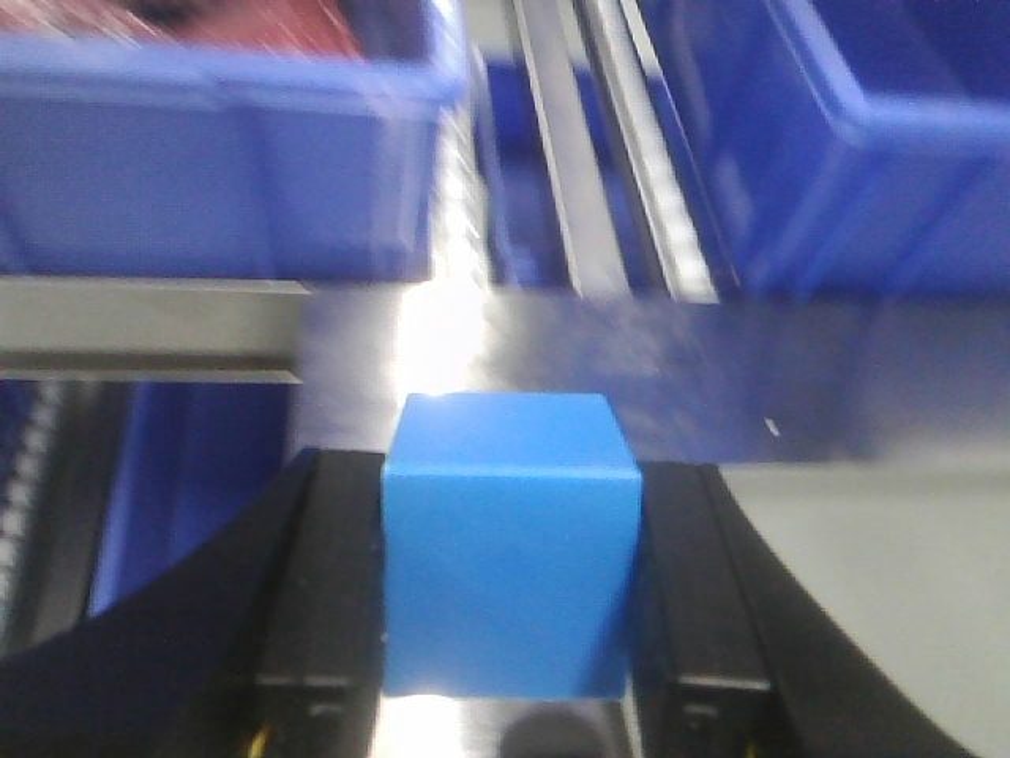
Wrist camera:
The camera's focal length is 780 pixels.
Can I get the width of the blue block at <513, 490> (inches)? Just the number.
1.3
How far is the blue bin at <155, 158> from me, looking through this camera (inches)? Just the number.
15.1
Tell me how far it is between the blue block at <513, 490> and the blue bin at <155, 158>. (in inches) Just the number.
13.6
